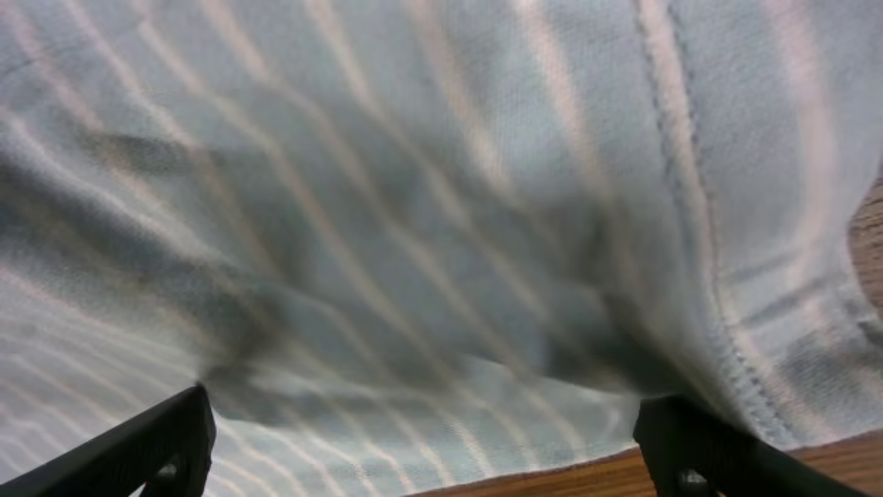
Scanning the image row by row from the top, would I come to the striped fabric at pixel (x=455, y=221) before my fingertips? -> Yes.
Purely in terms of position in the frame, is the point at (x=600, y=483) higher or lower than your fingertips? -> In the frame, the point at (x=600, y=483) appears lower than the fingertips.
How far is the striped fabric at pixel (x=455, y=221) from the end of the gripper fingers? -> About 45 mm straight-line.
